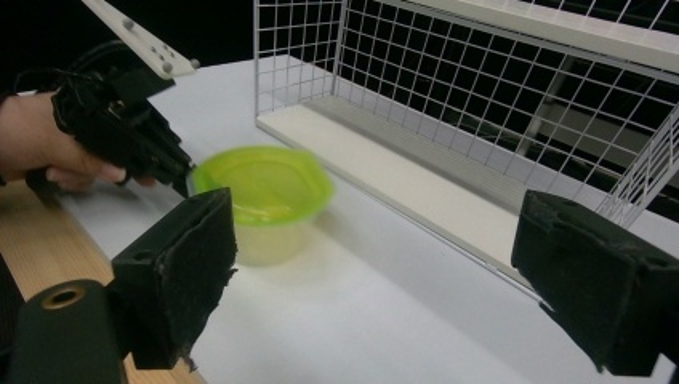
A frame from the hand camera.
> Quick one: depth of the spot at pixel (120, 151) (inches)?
10.5 inches.
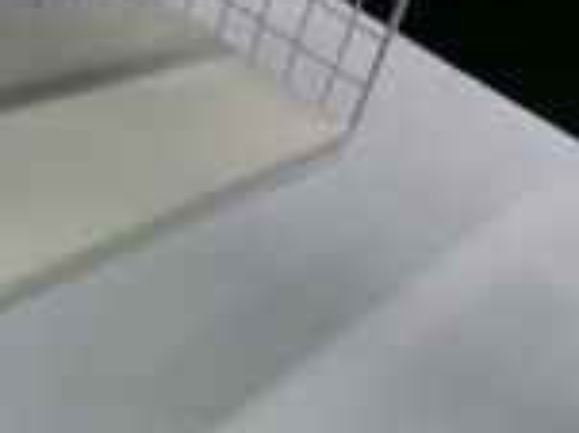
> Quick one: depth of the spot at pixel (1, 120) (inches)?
13.6 inches.
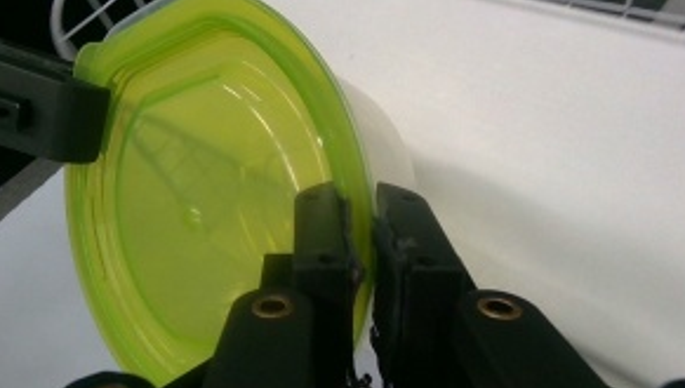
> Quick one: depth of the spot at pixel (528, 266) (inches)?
7.4 inches.
